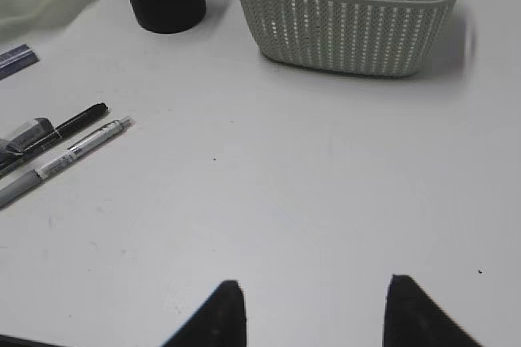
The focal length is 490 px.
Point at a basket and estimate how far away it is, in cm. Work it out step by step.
Position in the image: (350, 34)
Edge pixels: (252, 35), (438, 35)
Apparent size = 438 - 252 = 186 px
True size ≈ 17.6 cm
Distance = focal length * true size / apparent size = 490 * 17.6 / 186 = 46.4 cm
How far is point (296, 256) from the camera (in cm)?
37.2
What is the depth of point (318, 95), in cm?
47.2
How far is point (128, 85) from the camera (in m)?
0.482
